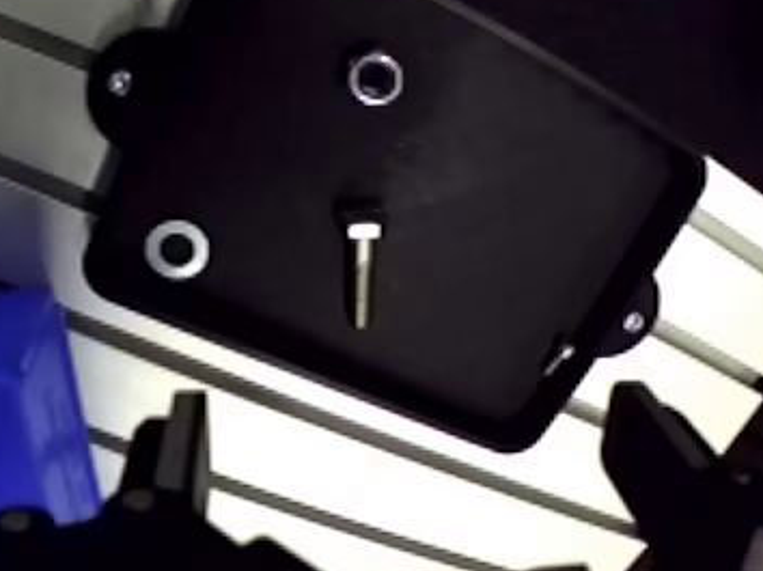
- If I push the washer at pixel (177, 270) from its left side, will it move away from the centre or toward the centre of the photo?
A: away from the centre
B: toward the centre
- B
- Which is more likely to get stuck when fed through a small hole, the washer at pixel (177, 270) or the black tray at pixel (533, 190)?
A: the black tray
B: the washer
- A
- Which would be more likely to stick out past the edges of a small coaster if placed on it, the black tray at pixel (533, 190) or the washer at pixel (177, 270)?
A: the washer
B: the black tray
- B
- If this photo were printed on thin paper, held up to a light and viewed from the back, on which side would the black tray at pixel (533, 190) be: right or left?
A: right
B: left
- B
